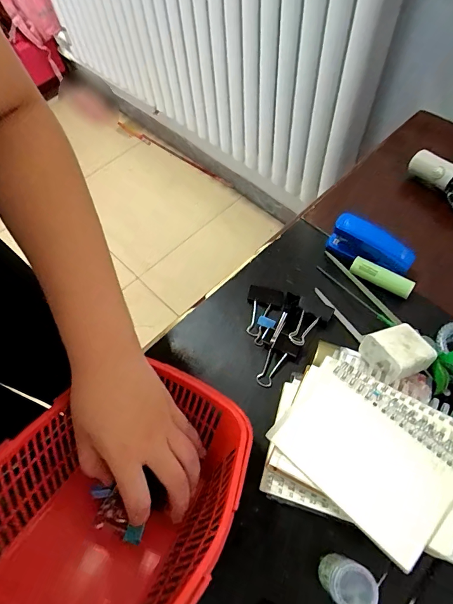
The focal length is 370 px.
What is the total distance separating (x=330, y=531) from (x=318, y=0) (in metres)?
0.91

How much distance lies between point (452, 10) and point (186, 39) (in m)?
0.69

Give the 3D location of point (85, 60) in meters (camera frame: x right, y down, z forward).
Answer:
(-0.608, -1.044, 1.609)

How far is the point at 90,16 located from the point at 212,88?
24.28 inches

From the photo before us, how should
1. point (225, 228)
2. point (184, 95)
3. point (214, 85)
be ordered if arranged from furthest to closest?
1. point (225, 228)
2. point (184, 95)
3. point (214, 85)

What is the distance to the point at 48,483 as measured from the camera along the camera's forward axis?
1.010 ft

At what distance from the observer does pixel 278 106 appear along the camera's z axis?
102.2 cm

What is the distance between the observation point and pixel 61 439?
0.31 meters

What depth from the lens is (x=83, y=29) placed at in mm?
1435

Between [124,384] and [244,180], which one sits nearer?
[124,384]

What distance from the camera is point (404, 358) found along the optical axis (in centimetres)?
35.1

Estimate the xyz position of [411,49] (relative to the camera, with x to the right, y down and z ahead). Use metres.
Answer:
(0.416, -0.568, 0.836)

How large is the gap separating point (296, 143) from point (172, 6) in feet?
1.65

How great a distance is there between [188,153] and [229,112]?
0.56m

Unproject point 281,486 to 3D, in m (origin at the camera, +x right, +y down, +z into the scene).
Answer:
(0.050, 0.167, 0.337)

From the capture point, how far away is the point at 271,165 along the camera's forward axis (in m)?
1.18

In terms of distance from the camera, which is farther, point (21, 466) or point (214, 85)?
point (214, 85)

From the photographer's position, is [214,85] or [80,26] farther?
[80,26]

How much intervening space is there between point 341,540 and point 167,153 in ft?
5.67

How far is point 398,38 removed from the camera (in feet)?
2.73

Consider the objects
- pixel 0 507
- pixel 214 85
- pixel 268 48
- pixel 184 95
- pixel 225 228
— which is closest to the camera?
pixel 0 507

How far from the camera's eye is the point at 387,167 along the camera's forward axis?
1.844 ft

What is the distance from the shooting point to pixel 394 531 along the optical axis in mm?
277
